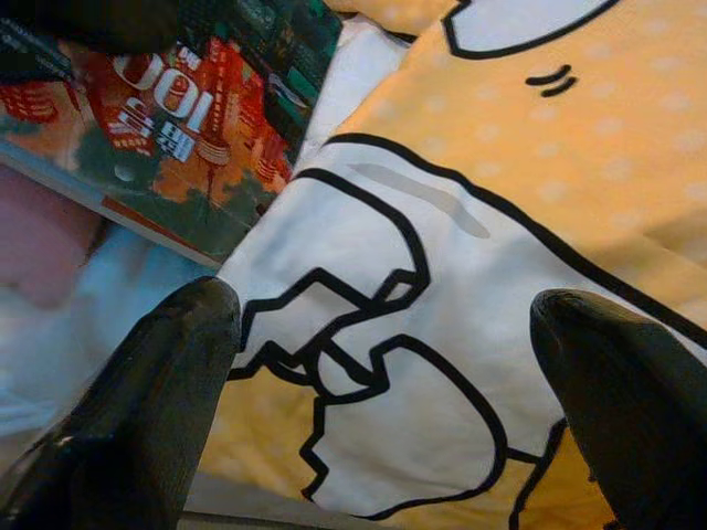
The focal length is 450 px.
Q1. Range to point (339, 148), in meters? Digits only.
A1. 0.213

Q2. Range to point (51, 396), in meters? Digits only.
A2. 0.214

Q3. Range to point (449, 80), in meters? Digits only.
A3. 0.229

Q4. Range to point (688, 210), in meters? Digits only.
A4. 0.167

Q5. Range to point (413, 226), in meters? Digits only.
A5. 0.192

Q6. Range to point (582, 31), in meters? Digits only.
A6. 0.227

